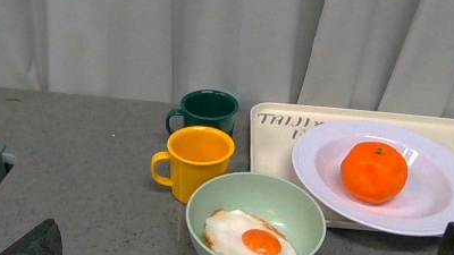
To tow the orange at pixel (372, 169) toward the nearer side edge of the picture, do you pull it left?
no

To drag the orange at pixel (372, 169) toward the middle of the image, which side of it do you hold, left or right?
left

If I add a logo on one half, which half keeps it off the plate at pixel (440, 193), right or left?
left

